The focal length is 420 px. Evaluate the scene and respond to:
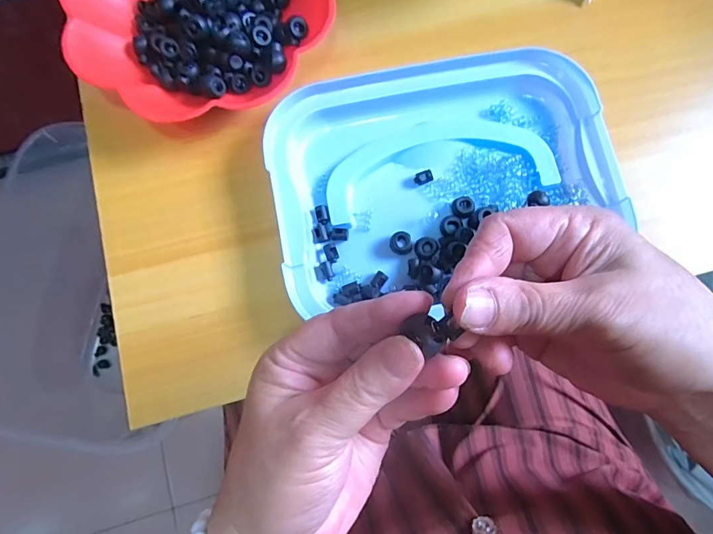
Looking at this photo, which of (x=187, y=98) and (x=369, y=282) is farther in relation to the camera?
(x=187, y=98)

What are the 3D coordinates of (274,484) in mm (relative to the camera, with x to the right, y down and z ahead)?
(-31, 84, 167)

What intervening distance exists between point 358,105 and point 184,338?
231mm

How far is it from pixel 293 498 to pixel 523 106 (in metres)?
0.334

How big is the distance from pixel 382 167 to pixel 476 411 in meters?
0.247

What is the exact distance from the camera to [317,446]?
16.5cm

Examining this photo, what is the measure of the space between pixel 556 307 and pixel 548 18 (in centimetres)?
35.8

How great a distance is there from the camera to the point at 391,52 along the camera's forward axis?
374 millimetres

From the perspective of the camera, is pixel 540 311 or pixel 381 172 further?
pixel 381 172

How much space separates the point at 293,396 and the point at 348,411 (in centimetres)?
3.1

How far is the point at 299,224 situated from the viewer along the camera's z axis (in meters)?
0.329

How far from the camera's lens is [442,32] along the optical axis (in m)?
0.376

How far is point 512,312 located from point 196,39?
341 mm

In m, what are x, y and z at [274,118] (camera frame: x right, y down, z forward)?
(-0.062, -0.115, 0.333)

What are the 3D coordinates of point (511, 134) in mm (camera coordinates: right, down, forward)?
(131, -111, 340)

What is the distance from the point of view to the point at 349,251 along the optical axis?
0.333 meters

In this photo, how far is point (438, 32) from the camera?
0.376m

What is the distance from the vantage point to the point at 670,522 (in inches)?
9.92

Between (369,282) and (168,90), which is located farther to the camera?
(168,90)

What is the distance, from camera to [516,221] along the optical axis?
6.73 inches

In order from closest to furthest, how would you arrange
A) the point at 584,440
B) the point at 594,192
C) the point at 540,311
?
the point at 540,311 < the point at 594,192 < the point at 584,440

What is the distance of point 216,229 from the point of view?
354 millimetres

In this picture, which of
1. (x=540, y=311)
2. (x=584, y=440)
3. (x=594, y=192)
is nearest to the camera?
(x=540, y=311)
